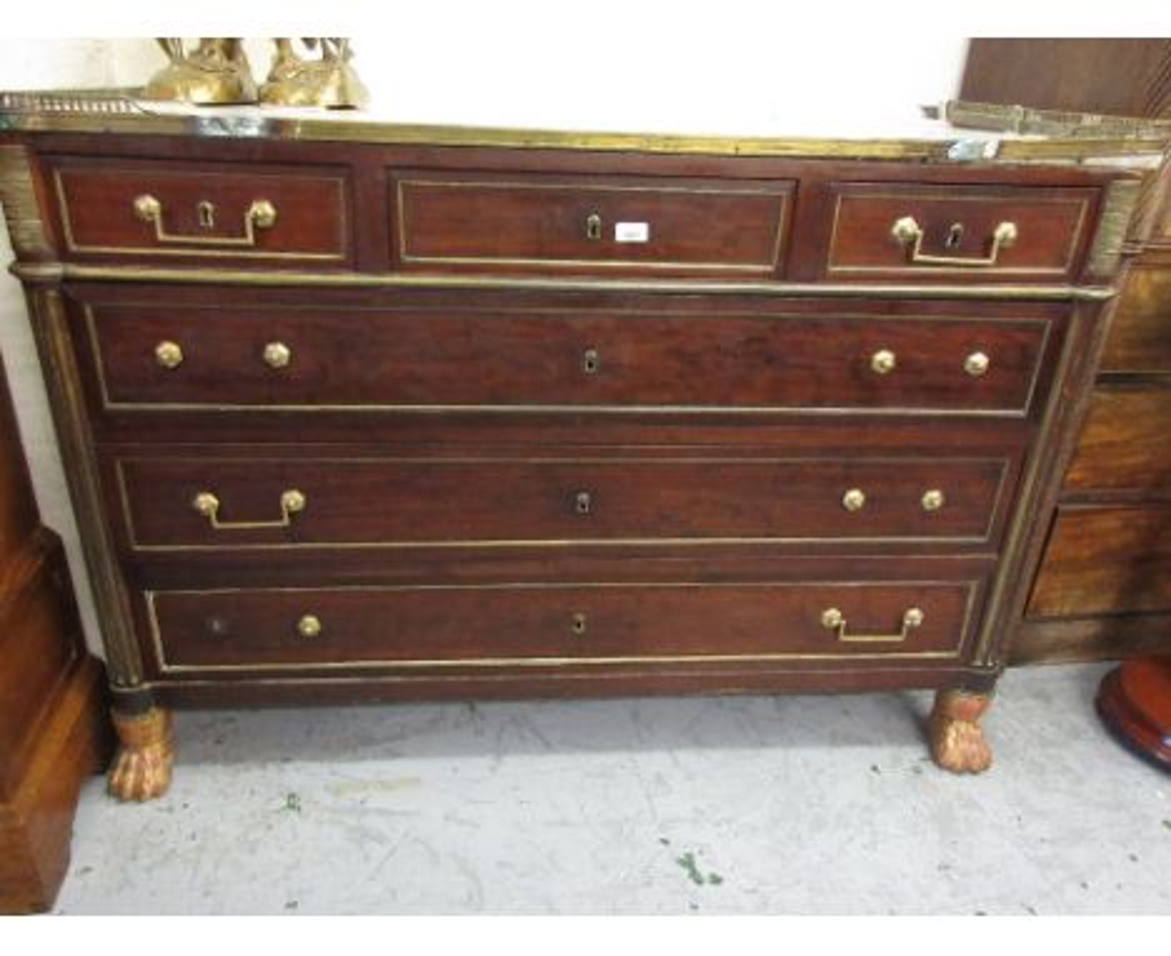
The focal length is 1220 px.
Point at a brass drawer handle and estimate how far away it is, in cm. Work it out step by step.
Location: (206, 216)
Opposite edges: (136, 213), (271, 226)
Size in the image = √((271 − 136)² + (226 − 213)²) = 136 px
True size ≈ 14.8 cm
Depth = focal length × true size ÷ size in the image = 1220 × 14.8 ÷ 136 = 132.8 cm
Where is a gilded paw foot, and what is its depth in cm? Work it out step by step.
Location: (141, 757)
Opposite edges: (136, 799), (151, 709)
Size in the image = √((151 − 136)² + (799 − 709)²) = 91 px
True size ≈ 12.3 cm
Depth = focal length × true size ÷ size in the image = 1220 × 12.3 ÷ 91 = 164.9 cm
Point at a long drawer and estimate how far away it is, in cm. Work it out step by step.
Location: (561, 356)
Opposite edges: (88, 349), (1042, 364)
Size in the image = √((1042 − 88)² + (364 − 349)²) = 954 px
True size ≈ 112.4 cm
Depth = focal length × true size ÷ size in the image = 1220 × 112.4 ÷ 954 = 143.7 cm
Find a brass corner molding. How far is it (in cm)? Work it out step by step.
Location: (1114, 226)
Opposite edges: (1097, 274), (1129, 181)
Size in the image = √((1129 − 1097)² + (274 − 181)²) = 98 px
True size ≈ 11.4 cm
Depth = focal length × true size ÷ size in the image = 1220 × 11.4 ÷ 98 = 141.9 cm
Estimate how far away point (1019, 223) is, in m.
1.407
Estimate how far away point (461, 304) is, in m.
1.397
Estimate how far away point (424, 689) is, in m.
1.615
